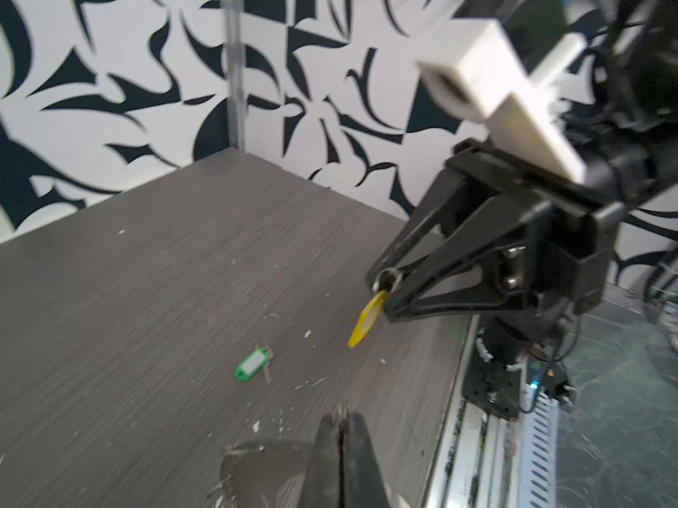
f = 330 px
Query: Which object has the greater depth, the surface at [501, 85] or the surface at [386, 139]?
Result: surface at [386, 139]
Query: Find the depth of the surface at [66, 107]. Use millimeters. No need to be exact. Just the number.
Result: 568
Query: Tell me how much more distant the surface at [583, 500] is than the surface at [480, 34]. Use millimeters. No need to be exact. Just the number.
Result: 248
